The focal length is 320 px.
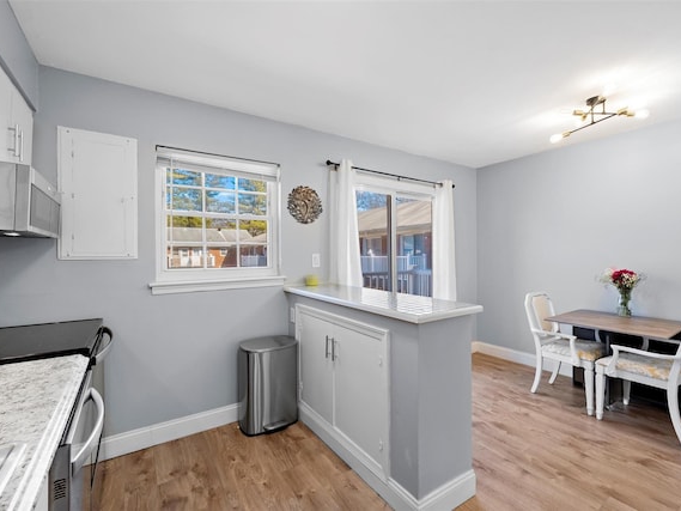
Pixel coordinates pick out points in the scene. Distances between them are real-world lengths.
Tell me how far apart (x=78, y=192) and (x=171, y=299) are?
0.91m

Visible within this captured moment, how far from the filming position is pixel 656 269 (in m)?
2.90

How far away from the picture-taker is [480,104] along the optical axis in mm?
2574

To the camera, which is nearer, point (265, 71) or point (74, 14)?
point (74, 14)

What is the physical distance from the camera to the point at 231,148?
2.69 m

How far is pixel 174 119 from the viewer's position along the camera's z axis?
2.47 m

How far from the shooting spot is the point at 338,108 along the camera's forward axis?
2646mm

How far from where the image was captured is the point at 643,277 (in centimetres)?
297

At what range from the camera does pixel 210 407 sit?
259 centimetres

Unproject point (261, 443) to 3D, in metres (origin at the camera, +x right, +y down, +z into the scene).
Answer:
(-0.56, 1.36, 2.36)

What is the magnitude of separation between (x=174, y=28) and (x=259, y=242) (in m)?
1.61

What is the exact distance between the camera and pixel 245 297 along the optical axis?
2723 millimetres

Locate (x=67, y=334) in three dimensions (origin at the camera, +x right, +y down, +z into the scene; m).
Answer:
(-1.46, 0.42, 1.79)

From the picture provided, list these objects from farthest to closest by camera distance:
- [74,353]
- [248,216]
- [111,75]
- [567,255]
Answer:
[567,255] > [248,216] > [111,75] > [74,353]

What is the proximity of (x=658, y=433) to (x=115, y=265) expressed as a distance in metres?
4.12

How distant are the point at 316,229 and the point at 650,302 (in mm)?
3198

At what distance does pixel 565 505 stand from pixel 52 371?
2.50 metres

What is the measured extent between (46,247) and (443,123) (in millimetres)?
3135

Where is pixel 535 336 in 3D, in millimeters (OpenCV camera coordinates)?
(1905, 792, 3090)

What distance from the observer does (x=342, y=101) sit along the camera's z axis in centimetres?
252

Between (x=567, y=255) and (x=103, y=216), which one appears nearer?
(x=103, y=216)

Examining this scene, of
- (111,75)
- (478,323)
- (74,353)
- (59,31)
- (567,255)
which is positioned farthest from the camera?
(478,323)

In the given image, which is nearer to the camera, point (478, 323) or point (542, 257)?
point (542, 257)
